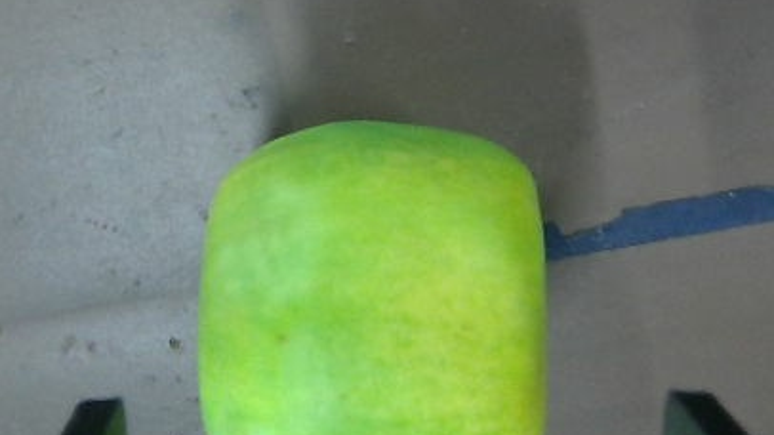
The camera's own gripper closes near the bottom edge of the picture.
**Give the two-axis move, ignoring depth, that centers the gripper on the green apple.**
Left by 0.3cm, up by 2.0cm

